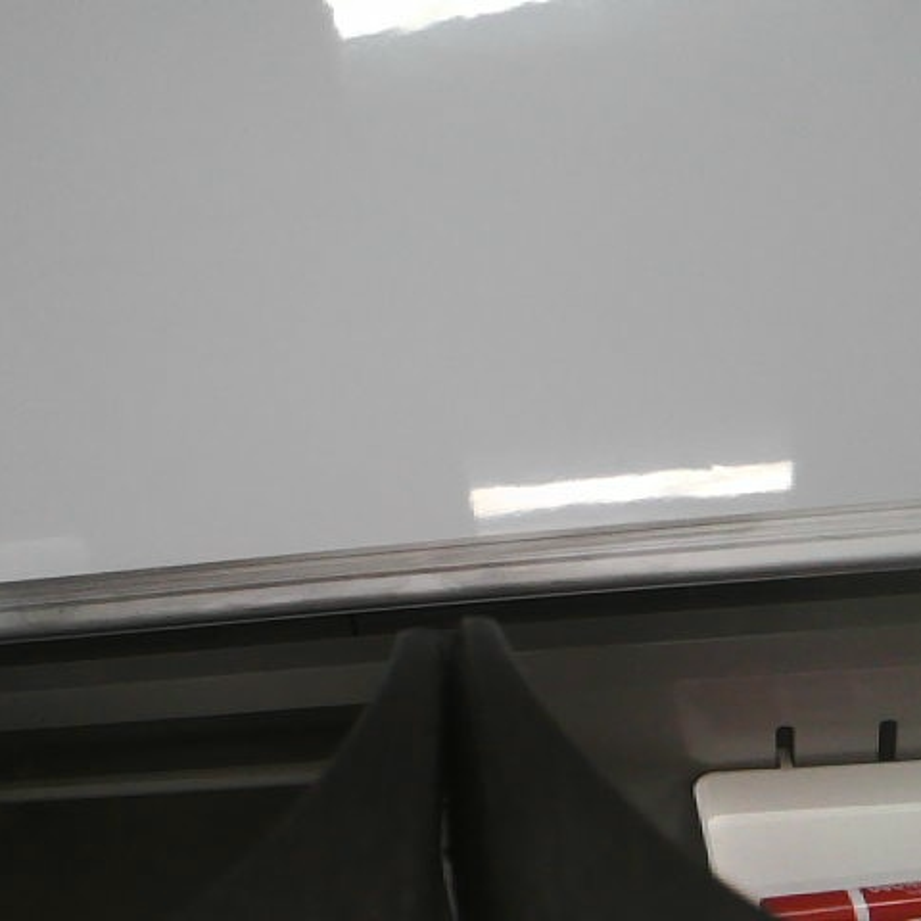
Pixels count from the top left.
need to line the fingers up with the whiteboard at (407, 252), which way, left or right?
Left.
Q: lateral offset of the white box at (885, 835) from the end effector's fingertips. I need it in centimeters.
Right: 17.0 centimetres.
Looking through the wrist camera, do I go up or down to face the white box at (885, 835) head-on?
Down.
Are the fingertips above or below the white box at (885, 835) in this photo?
Above.
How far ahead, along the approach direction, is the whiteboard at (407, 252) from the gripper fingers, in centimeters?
22.3 centimetres.
